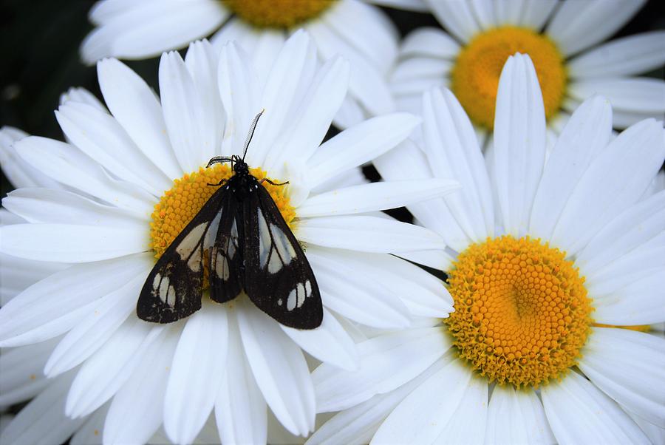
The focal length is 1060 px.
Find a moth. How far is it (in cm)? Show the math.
Pixel: (235, 257)
Edges: (145, 282), (297, 241)
Size in the image = sqrt((297 - 145)^2 + (282 - 241)^2) = 157 px
True size ≈ 2.5 cm
Distance from the camera = focal length * true size / size in the image = 1060 * 2.5 / 157 = 16.9 cm
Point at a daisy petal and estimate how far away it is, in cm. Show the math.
Pixel: (519, 143)
Edges: (517, 236), (520, 54)
Size in the image = sqrt((520 - 517)^2 + (236 - 54)^2) = 182 px
True size ≈ 3.4 cm
Distance from the camera = focal length * true size / size in the image = 1060 * 3.4 / 182 = 19.8 cm
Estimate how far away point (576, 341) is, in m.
0.187
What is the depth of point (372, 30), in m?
0.236
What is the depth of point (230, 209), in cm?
17.1
